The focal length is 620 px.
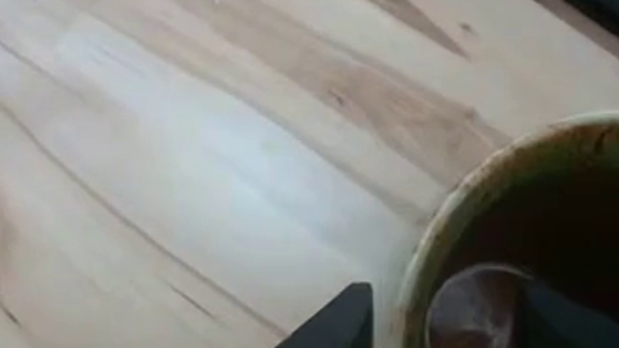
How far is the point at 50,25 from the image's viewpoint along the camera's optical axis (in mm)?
247

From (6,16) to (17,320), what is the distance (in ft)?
0.374

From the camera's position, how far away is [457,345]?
0.206 meters

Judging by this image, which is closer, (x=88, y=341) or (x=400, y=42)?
(x=88, y=341)

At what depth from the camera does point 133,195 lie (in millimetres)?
232

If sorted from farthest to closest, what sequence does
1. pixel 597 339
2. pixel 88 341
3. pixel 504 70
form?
pixel 504 70 > pixel 88 341 > pixel 597 339

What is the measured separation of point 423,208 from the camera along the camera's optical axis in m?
0.229

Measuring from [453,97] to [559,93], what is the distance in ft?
0.144

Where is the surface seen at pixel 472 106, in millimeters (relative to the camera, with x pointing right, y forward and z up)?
(65, 238, 26)

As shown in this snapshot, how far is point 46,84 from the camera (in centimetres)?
24.2

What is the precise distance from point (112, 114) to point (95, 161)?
0.74 inches

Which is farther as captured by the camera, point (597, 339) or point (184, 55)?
point (184, 55)

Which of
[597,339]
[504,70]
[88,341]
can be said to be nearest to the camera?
[597,339]

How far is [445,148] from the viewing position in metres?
0.235

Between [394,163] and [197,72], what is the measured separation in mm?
83

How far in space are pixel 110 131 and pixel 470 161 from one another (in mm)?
135

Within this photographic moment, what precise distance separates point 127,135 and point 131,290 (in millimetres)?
57

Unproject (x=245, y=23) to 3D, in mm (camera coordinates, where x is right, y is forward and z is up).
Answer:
(-24, 247, 58)

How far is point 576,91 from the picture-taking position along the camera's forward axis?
239 mm

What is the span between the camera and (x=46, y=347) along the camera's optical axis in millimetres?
221

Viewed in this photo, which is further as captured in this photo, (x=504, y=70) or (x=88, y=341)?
(x=504, y=70)

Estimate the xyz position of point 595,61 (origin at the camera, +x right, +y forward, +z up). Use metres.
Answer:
(0.118, 0.242, 0.046)

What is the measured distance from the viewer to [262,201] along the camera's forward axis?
23.1 cm
